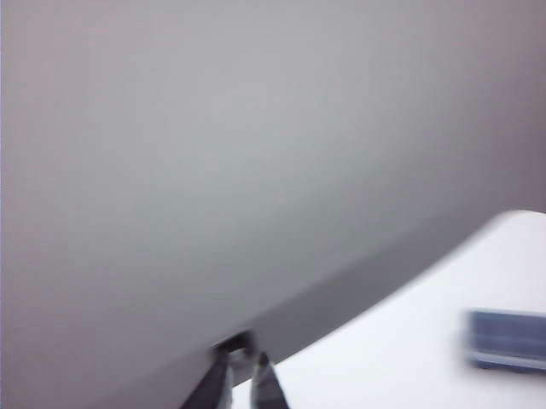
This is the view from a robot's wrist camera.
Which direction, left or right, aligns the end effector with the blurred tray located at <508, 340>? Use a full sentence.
Compared with the jaws, the blurred tray located at <508, 340> is off to the right.
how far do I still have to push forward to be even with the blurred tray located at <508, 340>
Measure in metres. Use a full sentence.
Moving straight along its axis, the tool tip reaches the level of the blurred tray located at <508, 340> after 0.234 m.
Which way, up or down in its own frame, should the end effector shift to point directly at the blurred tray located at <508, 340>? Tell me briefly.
Move down.
